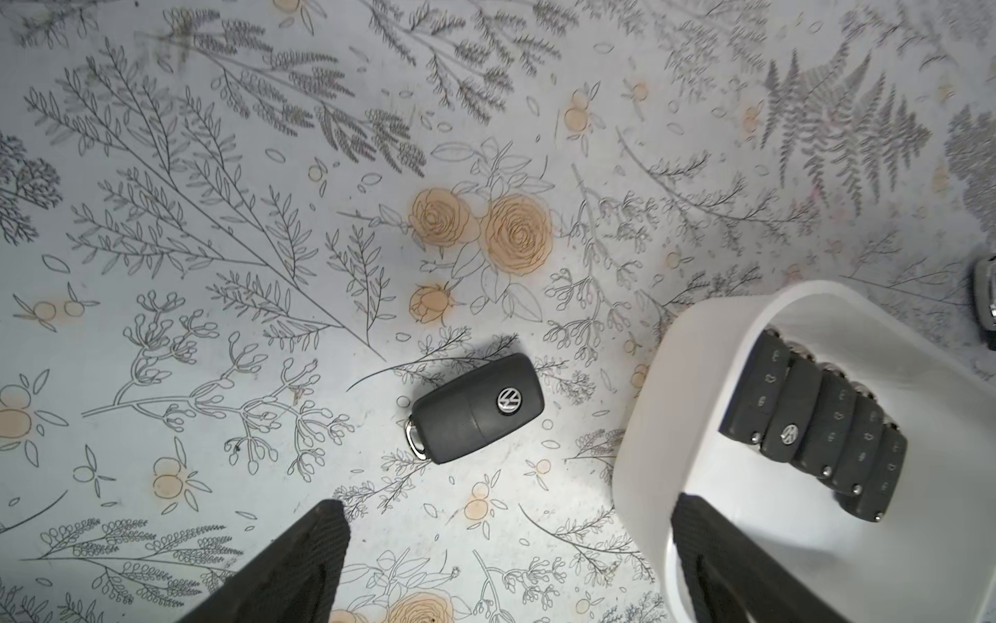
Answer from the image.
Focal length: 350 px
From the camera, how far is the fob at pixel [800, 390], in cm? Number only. 21.7
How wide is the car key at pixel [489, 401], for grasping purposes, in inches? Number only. 1.3
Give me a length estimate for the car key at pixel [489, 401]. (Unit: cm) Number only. 7.3
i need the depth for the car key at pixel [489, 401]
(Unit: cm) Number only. 17.0
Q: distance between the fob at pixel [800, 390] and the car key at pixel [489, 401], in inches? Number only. 7.8
